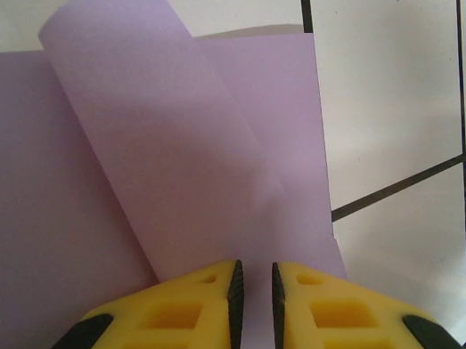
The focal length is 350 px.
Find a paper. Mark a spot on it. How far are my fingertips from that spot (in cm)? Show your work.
Where the fingertips would meet: at (256, 277), depth ~ 9.4 cm
Paper: at (202, 129), depth ~ 8.6 cm
Forward = object depth - fingertip depth = 8.6 - 9.4 = -0.8 cm
Right of the fingertips ~ -1.3 cm
Down from the fingertips ~ -3.9 cm
Total distance = sqrt(forward**2 + right**2 + down**2) = sqrt((-0.8)**2 + (-1.3)**2 + (-3.9)**2) = 4.2 cm
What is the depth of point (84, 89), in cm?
7.0
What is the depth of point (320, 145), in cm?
11.2
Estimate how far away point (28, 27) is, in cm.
6.6
